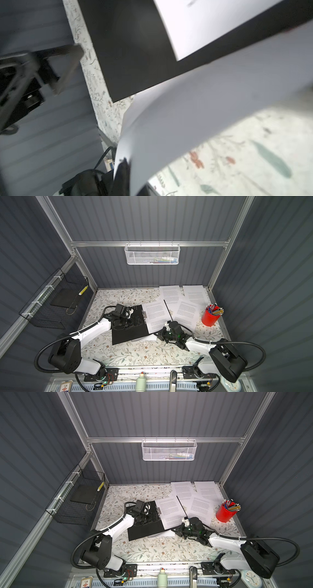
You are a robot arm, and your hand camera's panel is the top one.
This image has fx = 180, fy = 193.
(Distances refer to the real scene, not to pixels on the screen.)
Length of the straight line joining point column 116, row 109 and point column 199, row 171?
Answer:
The distance is about 241 millimetres.
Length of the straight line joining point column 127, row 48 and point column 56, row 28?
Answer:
The distance is about 511 millimetres.
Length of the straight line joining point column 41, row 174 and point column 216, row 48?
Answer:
The distance is about 739 millimetres.
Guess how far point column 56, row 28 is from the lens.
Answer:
It's about 603 millimetres away.
